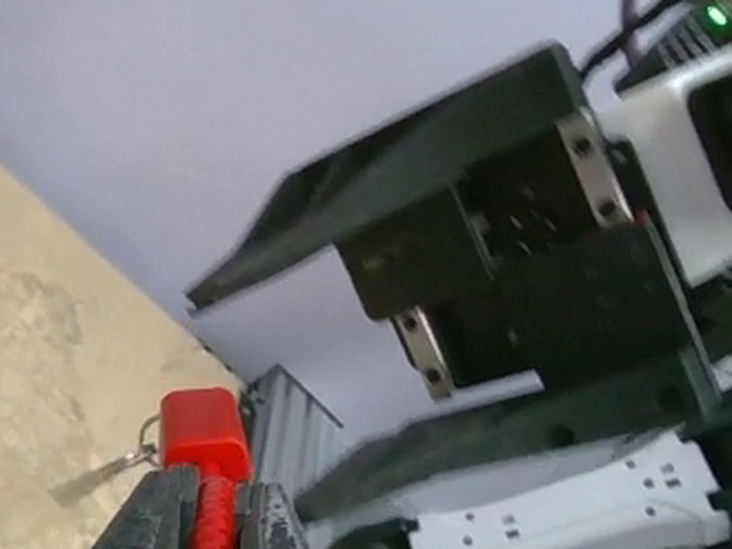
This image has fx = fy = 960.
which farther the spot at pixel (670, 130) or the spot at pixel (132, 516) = The spot at pixel (670, 130)
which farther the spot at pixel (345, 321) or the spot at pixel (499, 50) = The spot at pixel (345, 321)
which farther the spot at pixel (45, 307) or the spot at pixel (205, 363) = The spot at pixel (205, 363)
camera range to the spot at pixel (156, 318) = 83.6 centimetres
